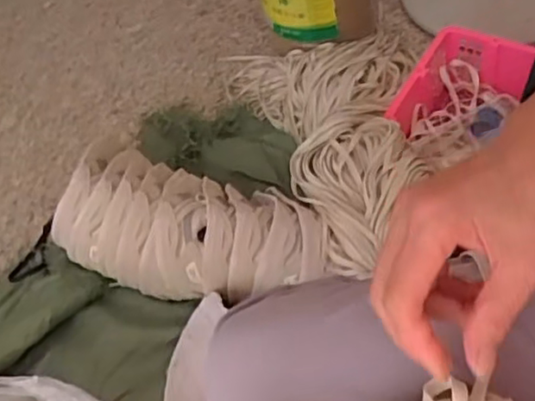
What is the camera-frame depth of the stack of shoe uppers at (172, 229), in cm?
88.0
